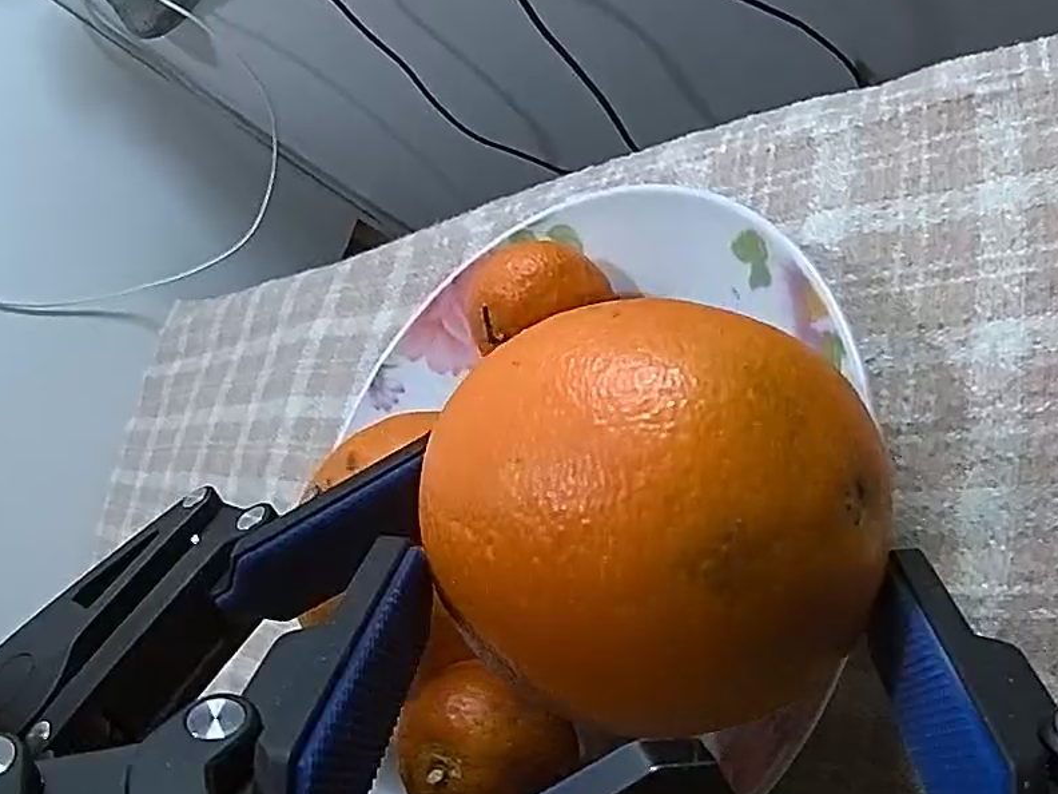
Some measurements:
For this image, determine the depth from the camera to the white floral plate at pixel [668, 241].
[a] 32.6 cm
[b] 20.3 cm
b
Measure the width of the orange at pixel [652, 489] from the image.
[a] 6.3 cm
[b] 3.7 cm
a
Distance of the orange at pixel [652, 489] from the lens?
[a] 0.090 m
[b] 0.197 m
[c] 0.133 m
a
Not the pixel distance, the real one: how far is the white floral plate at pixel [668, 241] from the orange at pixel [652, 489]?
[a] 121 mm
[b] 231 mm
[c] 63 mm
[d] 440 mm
a
